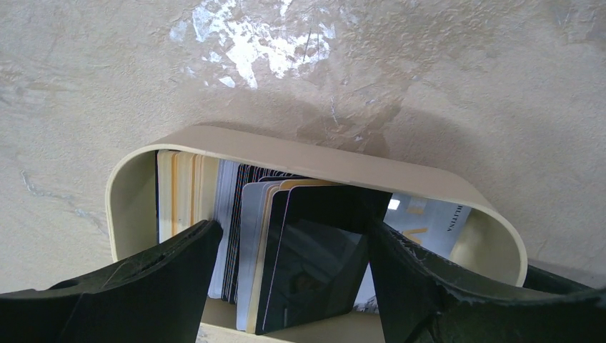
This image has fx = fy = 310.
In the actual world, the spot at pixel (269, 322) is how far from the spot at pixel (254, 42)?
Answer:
0.140 metres.
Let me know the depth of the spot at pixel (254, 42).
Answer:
0.146 metres.
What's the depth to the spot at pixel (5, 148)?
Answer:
0.187 metres.
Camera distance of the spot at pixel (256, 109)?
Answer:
0.159 metres.
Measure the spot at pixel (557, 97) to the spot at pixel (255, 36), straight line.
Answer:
0.143 metres.
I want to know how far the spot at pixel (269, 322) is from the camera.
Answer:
0.157 metres.
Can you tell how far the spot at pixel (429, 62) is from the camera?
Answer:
0.140 metres.
